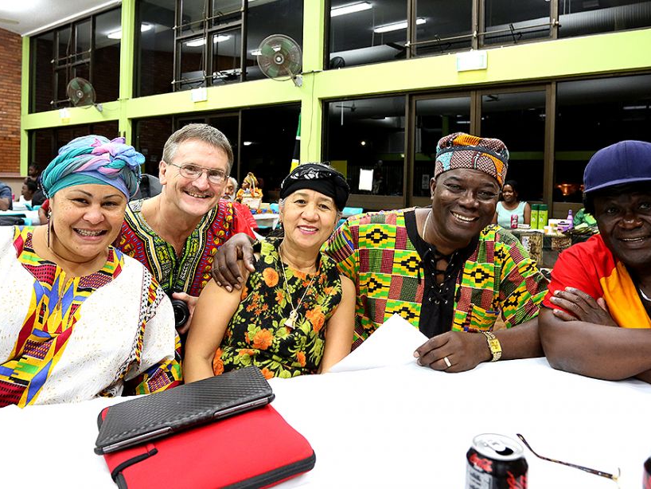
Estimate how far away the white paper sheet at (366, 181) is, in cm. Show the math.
Opposite edges: (366, 169), (365, 190)
Actual span ≈ 34.0 cm
Apparent span = √((366 − 365)² + (190 − 169)²) = 21 px
Focal length ≈ 490 px
Depth = focal length × actual span / apparent span = 490 × 34.0 / 21 = 793.3 cm
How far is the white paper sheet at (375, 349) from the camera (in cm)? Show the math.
Opposite edges: (331, 372), (399, 314)
Actual span ≈ 26.7 cm
Apparent span = √((399 − 331)² + (372 − 314)²) = 89 px
Depth = focal length × actual span / apparent span = 490 × 26.7 / 89 = 147.0 cm
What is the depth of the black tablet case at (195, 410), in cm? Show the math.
Opposite edges: (99, 433), (268, 382)
Actual span ≈ 34.5 cm
Apparent span = √((268 − 99)² + (433 − 382)²) = 177 px
Depth = focal length × actual span / apparent span = 490 × 34.5 / 177 = 95.5 cm
